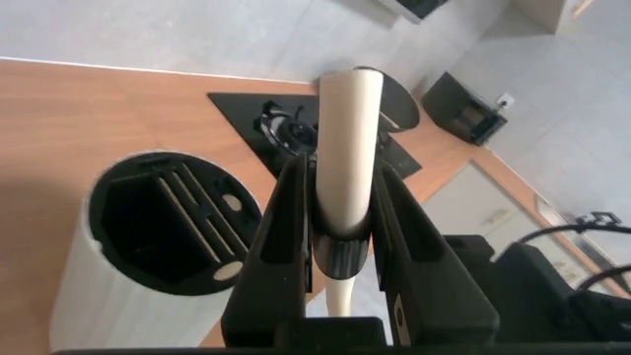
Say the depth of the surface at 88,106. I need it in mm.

523mm

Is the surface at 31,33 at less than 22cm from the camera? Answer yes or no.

no

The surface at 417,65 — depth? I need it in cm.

144.3cm

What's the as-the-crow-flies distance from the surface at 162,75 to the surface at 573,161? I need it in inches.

71.5in

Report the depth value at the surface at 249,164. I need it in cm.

62.3cm

